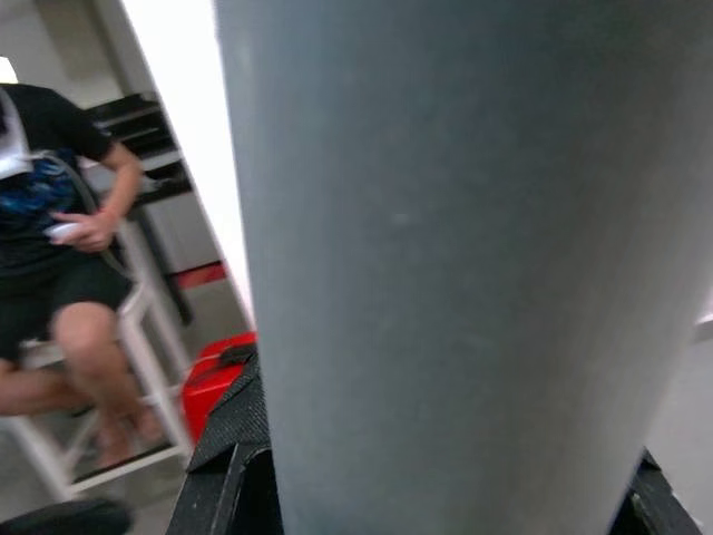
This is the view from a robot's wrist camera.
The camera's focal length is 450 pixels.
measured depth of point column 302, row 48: 4.3 centimetres
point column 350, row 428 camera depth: 5.9 centimetres
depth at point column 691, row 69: 3.7 centimetres
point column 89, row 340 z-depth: 102.2 centimetres
